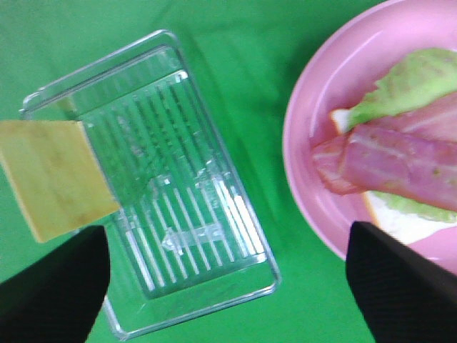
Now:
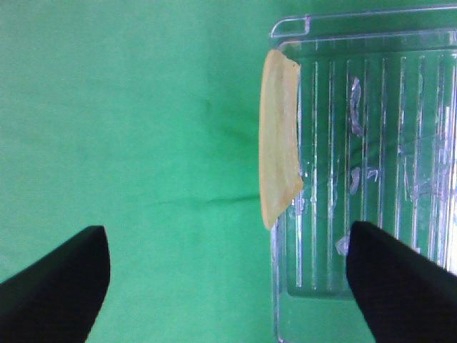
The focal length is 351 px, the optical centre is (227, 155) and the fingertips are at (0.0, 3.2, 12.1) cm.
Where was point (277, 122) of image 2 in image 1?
[48, 168]
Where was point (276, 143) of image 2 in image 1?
[52, 182]
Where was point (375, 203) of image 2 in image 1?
[176, 200]
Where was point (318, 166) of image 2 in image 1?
[127, 188]
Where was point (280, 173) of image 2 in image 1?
[69, 202]
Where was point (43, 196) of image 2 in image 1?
out of view
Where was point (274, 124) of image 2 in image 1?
[41, 170]
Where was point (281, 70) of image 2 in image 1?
[41, 130]
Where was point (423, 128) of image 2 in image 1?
[181, 134]
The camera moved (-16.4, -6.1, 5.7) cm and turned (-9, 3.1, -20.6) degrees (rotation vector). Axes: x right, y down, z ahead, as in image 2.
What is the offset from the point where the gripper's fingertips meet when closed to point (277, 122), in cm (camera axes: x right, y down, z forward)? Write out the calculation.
In image 1: (48, 168)
Lens distortion: small
Without the rotation = (48, 168) rotated by (9, -3.1, 20.6) degrees = (37, 42)
Parallax in x = 37 - 277 = -240 px
Pixels from centre = 37 - 227 = -190 px
Depth = (focal length × move right - pixels from centre × move ahead) / parallax = (351 × (-16.4) - (-190) × 5.7) / (-240) = (-5756.4 - (-1083)) / (-240) = -4673.4 / (-240) = 19.5 cm
Right of the camera = (x - centre x) × depth / focal length = (277 - 227) × 19.5 / 351 = 2.8 cm
Down from the camera = (y - centre y) × depth / focal length = (122 - 155) × 19.5 / 351 = -1.8 cm
From the fingertips = (right, down, depth) - fingertips = (2.8, -1.8, 19.5) - (0.0, 3.2, 12.1) = (2.8, -5.0, 7.4) cm
Would the fingertips close on that exact spot? no
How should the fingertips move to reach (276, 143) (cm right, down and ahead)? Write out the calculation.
In image 1: (52, 182)
Lens distortion: small
Without the rotation = (52, 182) rotated by (9, -3.1, 20.6) degrees = (37, 58)
Parallax in x = 37 - 276 = -239 px
Pixels from centre = 37 - 227 = -190 px
Depth = (focal length × move right - pixels from centre × move ahead) / parallax = (351 × (-16.4) - (-190) × 5.7) / (-239) = (-5756.4 - (-1083)) / (-239) = -4673.4 / (-239) = 19.6 cm
Right of the camera = (x - centre x) × depth / focal length = (276 - 227) × 19.6 / 351 = 2.7 cm
Down from the camera = (y - centre y) × depth / focal length = (143 - 155) × 19.6 / 351 = -0.7 cm
From the fingertips = (right, down, depth) - fingertips = (2.7, -0.7, 19.6) - (0.0, 3.2, 12.1) = (2.7, -3.9, 7.5) cm
Would the fingertips close on that exact spot? no
